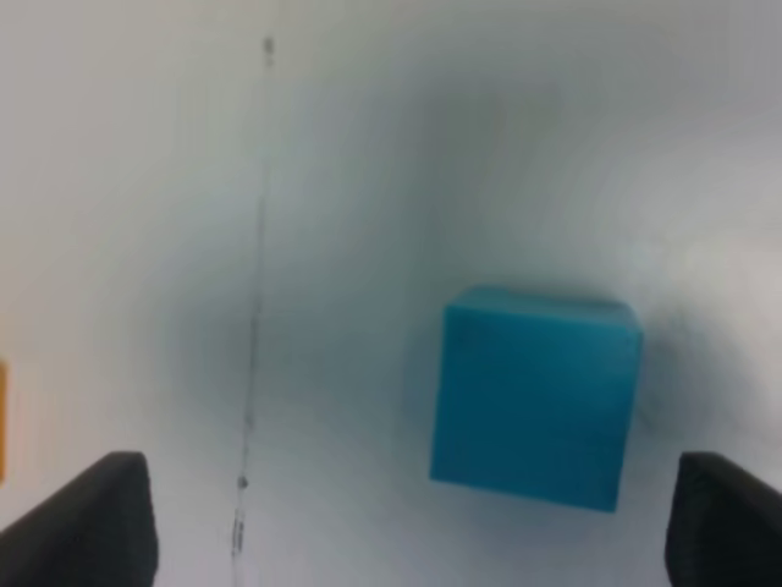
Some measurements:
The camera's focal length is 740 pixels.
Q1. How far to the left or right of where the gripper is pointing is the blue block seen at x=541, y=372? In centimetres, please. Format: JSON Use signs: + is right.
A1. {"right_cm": 2.8}

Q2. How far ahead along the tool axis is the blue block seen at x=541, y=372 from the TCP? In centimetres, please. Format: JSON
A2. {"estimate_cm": 3.8}

